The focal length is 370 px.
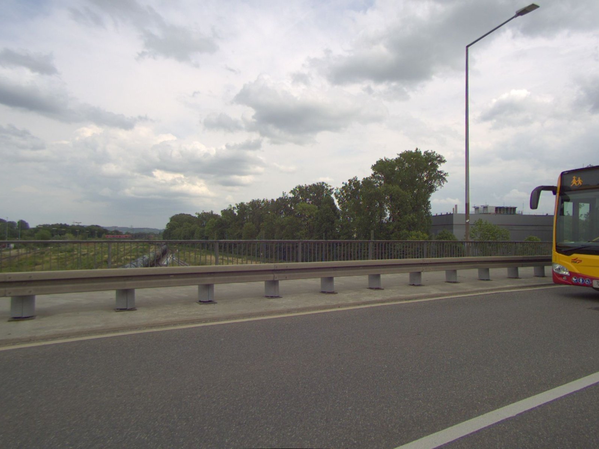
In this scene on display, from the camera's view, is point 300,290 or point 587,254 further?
point 587,254

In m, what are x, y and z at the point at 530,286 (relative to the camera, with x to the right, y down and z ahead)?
(5.82, 1.50, 9.49)

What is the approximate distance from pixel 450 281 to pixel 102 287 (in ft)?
25.9

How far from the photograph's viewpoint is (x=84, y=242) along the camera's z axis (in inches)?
305

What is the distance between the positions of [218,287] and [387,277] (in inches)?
177

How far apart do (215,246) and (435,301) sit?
17.5 feet

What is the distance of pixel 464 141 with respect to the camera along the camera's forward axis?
14.8 metres

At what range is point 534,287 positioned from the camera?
9.18 meters

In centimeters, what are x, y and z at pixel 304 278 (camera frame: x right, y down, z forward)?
(12, 128, 899)

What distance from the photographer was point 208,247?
9310mm

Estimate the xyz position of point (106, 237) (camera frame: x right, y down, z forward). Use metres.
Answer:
(-4.28, 0.28, 8.01)

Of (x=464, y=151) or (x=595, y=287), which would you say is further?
(x=464, y=151)

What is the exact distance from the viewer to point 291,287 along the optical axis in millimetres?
7610

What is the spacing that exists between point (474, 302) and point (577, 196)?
4.66 meters

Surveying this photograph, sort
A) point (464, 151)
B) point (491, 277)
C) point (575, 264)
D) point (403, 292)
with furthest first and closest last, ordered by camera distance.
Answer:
point (464, 151) → point (491, 277) → point (575, 264) → point (403, 292)

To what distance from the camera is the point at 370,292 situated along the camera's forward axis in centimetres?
772

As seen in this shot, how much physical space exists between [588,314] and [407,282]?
134 inches

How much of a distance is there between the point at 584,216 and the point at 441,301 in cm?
577

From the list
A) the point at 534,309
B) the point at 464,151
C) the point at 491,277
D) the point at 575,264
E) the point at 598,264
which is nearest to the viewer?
the point at 534,309

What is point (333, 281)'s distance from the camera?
8.62m

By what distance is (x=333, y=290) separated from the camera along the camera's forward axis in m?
7.57

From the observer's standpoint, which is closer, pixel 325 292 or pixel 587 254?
pixel 325 292

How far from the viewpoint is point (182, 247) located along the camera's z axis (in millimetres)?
9004
